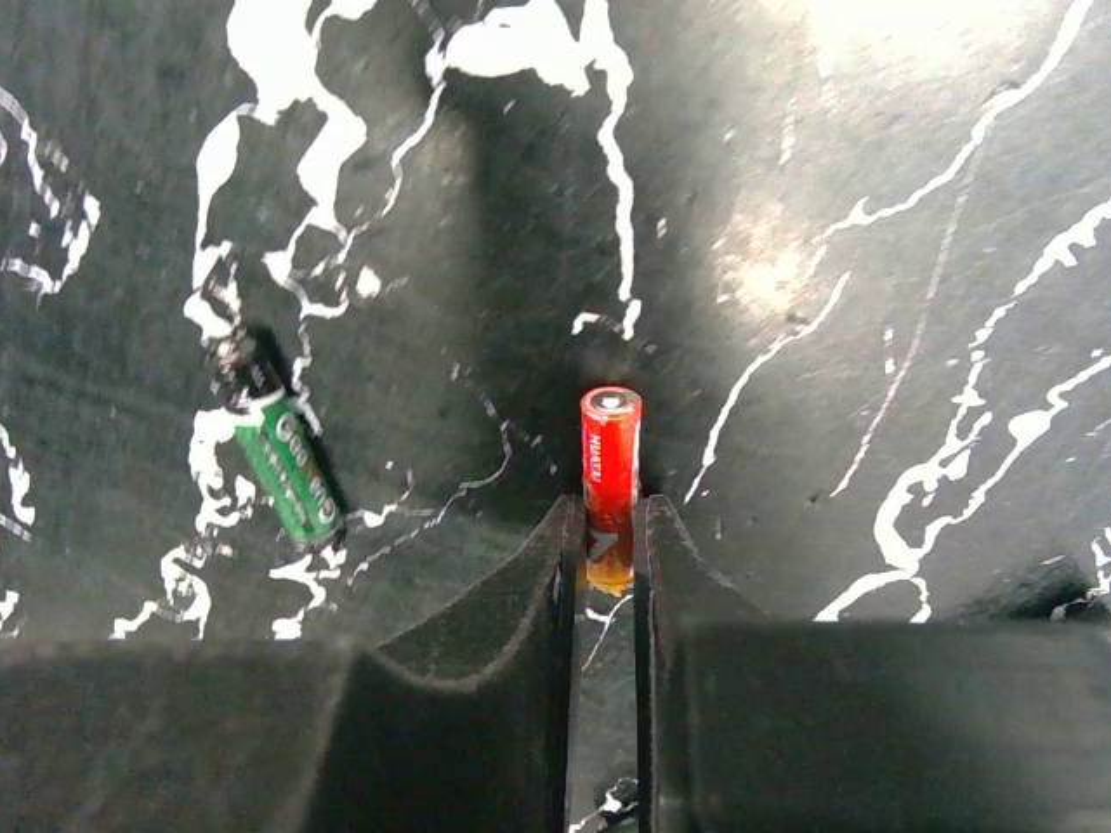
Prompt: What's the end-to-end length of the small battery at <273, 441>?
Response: My estimate is 42 mm.

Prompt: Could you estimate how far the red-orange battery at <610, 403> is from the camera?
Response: Roughly 132 mm from the viewpoint.

